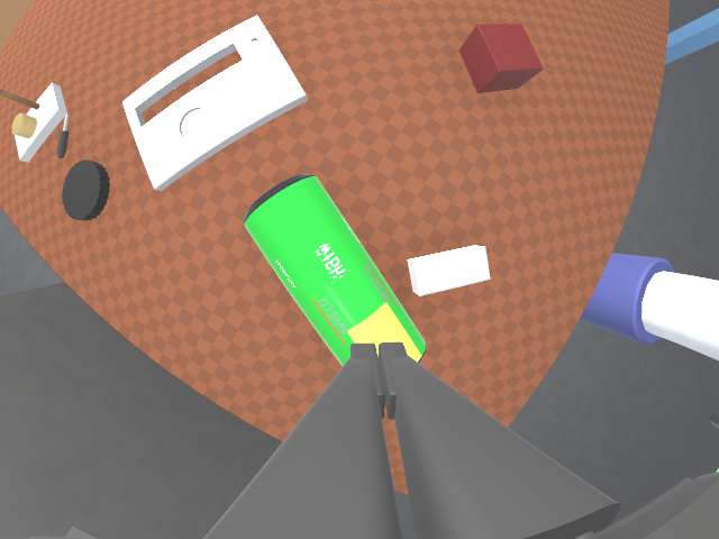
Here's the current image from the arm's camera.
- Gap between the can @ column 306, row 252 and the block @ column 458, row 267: 0.014 meters
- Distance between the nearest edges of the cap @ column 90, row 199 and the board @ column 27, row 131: 0.069 meters
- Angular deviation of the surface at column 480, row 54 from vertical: 0°
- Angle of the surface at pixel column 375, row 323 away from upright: 72°
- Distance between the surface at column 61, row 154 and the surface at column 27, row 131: 0.057 meters
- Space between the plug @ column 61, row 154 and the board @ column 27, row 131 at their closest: 0.006 meters
